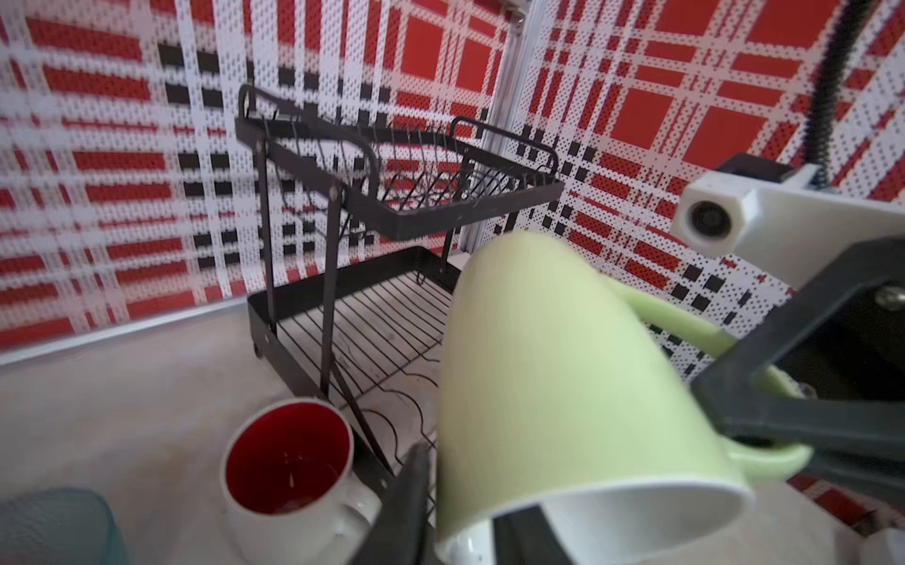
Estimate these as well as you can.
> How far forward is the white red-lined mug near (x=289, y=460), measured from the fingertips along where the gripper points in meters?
0.118 m forward.
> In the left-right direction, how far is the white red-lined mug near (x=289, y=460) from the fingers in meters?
For the white red-lined mug near (x=289, y=460): 0.146 m left.
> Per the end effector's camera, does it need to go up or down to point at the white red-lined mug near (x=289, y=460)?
Down, toward the white red-lined mug near (x=289, y=460).
